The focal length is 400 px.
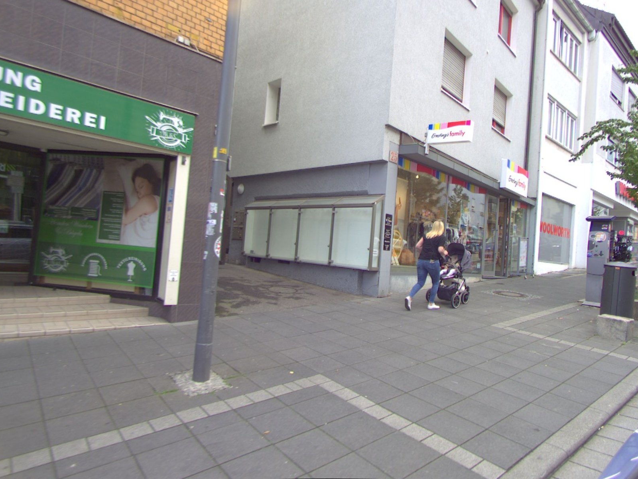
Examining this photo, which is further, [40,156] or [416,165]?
[416,165]

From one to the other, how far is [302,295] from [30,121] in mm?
5034

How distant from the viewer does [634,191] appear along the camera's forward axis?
10.8 metres

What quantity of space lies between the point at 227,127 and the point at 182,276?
8.64ft

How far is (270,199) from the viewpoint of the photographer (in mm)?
10930

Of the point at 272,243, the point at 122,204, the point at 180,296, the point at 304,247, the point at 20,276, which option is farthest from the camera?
the point at 272,243

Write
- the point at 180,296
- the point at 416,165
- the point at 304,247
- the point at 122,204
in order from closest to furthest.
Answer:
1. the point at 180,296
2. the point at 122,204
3. the point at 416,165
4. the point at 304,247

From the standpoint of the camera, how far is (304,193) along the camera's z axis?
10.0m

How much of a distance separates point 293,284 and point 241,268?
227 cm

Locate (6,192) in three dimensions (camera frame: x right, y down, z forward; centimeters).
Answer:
(-751, -109, 972)

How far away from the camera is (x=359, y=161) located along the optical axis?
8.62 meters

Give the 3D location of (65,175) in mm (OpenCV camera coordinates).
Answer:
(-4063, -989, 6459)

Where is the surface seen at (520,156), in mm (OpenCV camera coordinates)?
(7027, -2787, 13596)

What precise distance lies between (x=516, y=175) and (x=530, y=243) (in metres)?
2.71

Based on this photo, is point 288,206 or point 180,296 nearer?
point 180,296

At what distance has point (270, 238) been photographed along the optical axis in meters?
10.9

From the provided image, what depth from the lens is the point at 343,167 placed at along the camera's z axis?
9.12 m

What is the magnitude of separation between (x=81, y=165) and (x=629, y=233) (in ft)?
84.1

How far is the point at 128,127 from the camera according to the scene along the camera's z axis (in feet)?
17.2

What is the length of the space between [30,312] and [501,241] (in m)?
13.8

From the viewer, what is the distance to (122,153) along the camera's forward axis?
6258mm

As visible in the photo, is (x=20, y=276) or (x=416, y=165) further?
(x=416, y=165)

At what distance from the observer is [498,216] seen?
14332mm
